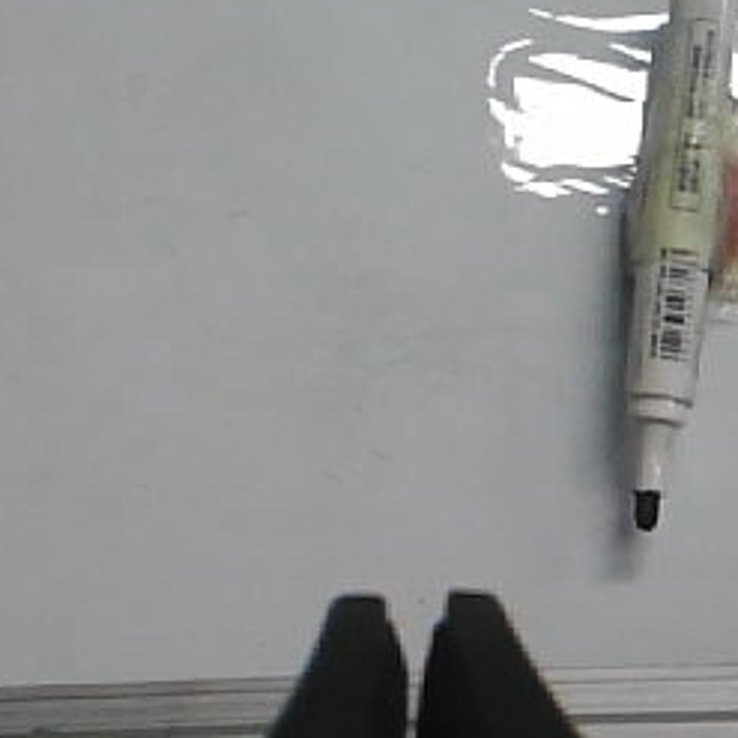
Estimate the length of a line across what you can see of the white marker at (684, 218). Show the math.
Real size ≈ 1.9 cm
Edge pixels: (632, 210), (723, 224)
Apparent size = sqrt((723 - 632)^2 + (224 - 210)^2) = 92 px
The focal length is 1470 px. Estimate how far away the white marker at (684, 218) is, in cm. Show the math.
Depth = focal length * real size / apparent size = 1470 * 1.9 / 92 = 30.4 cm
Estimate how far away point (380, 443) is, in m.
0.311
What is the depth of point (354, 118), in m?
0.340
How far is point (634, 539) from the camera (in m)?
0.304
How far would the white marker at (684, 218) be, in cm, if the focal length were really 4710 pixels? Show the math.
Depth = focal length * real size / apparent size = 4710 * 1.9 / 92 = 97.3 cm
